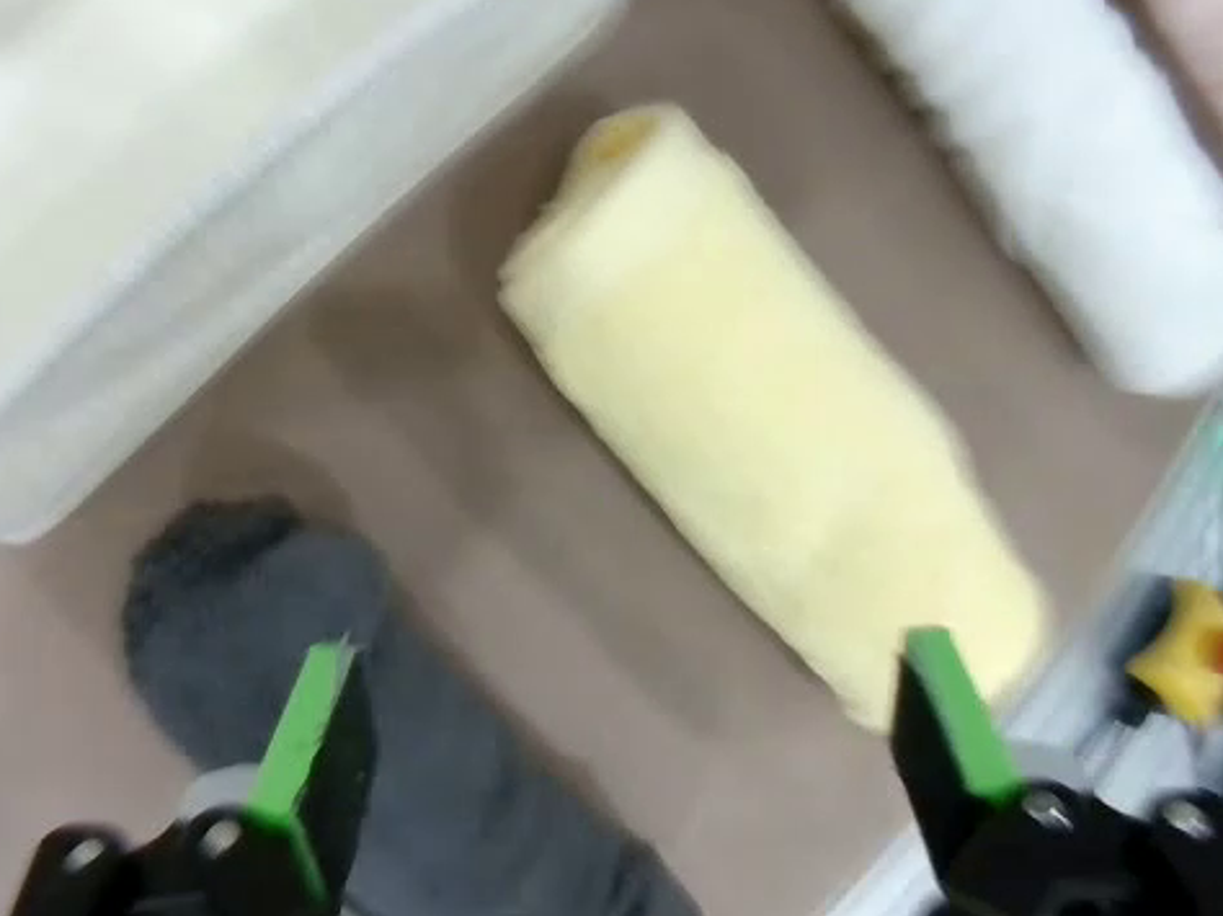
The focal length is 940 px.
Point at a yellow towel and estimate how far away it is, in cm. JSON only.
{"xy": [666, 305], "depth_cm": 25.2}
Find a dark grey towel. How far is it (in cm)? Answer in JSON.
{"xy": [491, 873], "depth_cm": 22.9}
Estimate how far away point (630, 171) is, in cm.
24.6
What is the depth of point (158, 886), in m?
0.09
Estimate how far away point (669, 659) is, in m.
0.32
